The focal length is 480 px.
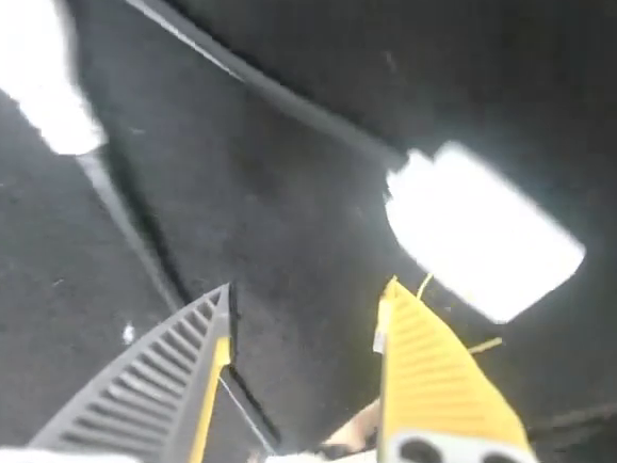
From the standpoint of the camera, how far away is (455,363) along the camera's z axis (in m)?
0.097

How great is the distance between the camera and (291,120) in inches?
5.06

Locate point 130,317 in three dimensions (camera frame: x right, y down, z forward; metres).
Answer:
(-0.058, 0.028, 0.157)

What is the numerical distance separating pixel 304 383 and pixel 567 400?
111mm

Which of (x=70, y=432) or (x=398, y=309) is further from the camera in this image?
(x=398, y=309)

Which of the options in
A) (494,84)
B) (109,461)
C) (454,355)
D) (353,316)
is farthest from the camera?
(353,316)

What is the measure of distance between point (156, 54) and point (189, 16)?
0.012 metres

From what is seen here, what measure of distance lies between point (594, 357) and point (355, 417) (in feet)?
0.311

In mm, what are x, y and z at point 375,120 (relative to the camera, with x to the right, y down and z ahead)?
(18, -30, 132)

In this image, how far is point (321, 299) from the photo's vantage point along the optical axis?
16.2 centimetres

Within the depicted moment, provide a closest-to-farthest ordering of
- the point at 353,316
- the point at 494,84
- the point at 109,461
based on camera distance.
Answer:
1. the point at 109,461
2. the point at 494,84
3. the point at 353,316

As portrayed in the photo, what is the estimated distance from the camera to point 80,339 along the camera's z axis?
0.159 meters

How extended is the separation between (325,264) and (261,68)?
63 mm

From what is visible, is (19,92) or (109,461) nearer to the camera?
(109,461)

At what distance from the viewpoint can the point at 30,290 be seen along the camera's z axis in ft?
0.476

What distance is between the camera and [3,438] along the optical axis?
18.4cm

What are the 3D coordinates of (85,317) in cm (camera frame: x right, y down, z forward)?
(-7.2, 2.8, 15.4)

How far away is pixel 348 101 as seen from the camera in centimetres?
12.8

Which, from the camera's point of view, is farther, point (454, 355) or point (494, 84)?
point (494, 84)

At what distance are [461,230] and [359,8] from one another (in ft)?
0.230

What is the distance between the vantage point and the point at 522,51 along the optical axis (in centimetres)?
12.7

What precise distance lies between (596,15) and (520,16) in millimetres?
20

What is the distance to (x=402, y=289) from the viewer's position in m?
0.125
